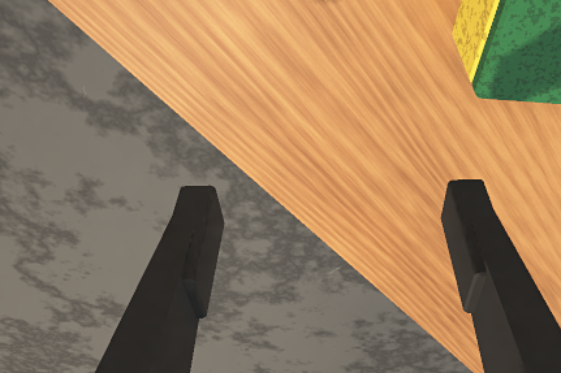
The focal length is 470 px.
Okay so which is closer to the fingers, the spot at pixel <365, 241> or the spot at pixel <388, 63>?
the spot at pixel <388, 63>
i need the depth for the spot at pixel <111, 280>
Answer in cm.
27 cm
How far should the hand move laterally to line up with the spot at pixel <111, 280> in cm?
left 12 cm
